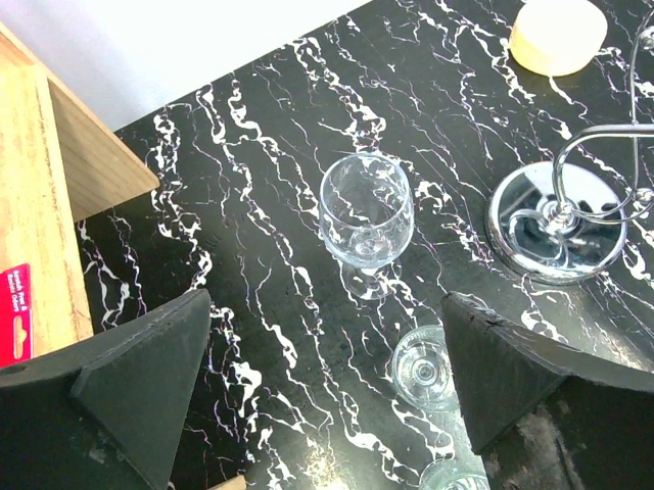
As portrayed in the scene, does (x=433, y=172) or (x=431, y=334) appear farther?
(x=433, y=172)

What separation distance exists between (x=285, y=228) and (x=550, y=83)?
39.9cm

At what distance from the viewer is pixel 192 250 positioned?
0.50 metres

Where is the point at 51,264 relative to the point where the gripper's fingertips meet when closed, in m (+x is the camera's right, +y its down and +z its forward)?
(-0.188, -0.008, 0.120)

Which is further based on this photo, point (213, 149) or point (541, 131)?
point (213, 149)

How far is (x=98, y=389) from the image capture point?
3.07 inches

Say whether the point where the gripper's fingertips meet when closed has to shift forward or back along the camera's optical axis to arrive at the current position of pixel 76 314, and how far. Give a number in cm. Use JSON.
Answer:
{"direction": "forward", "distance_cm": 10.7}

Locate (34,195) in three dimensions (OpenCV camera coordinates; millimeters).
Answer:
(-218, -39, 292)

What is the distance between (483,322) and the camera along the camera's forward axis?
11.0cm

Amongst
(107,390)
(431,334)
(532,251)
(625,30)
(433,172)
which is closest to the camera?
(107,390)

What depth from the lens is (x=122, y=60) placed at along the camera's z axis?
503 mm

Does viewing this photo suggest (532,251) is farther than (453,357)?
Yes

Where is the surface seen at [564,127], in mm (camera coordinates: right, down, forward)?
(298, -154, 498)

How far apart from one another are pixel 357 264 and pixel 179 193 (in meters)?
0.32

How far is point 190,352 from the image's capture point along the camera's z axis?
5.08 inches

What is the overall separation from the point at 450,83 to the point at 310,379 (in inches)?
16.82

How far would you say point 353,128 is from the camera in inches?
21.08

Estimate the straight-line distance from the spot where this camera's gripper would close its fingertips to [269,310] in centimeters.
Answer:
32.4

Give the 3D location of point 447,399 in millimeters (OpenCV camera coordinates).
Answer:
(95, 121, 317)

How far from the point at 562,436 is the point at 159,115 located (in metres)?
0.63

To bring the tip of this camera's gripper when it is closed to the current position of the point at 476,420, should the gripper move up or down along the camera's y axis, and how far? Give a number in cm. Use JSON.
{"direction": "down", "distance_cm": 3.0}

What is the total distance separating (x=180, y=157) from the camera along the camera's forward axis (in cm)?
55.4

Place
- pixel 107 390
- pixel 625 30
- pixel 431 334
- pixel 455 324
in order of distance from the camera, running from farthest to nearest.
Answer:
pixel 625 30
pixel 431 334
pixel 455 324
pixel 107 390

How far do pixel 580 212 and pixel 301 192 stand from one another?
0.32m

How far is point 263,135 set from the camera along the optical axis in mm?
549

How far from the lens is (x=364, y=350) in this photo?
1.424 feet

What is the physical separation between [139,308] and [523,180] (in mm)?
483
